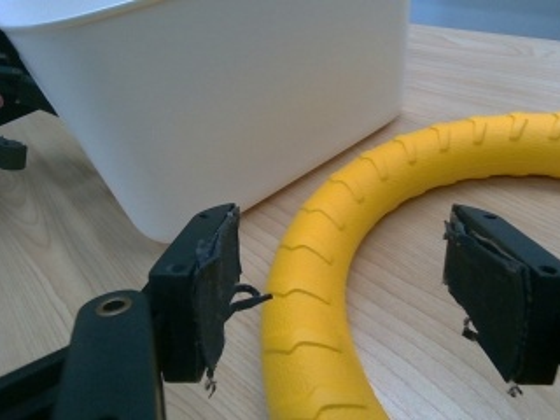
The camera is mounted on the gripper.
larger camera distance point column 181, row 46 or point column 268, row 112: point column 268, row 112
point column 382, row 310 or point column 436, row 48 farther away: point column 436, row 48
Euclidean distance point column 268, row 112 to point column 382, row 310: 13.5 centimetres
